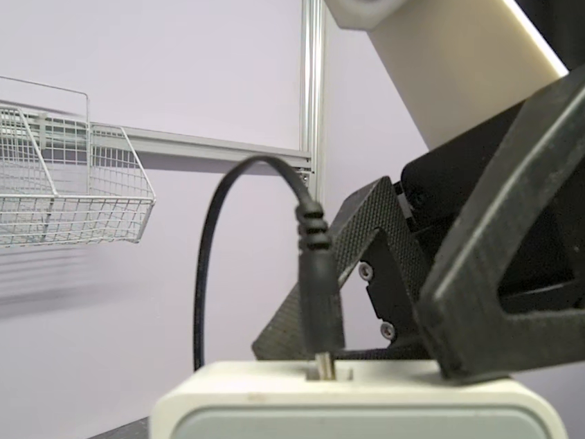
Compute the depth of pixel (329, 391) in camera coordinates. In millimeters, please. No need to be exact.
73 mm
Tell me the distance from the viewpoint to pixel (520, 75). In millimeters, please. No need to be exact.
139 mm
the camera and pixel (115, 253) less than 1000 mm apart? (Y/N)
Y
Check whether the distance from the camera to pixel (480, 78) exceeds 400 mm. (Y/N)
N
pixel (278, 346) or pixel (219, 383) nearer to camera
Pixel (219, 383)
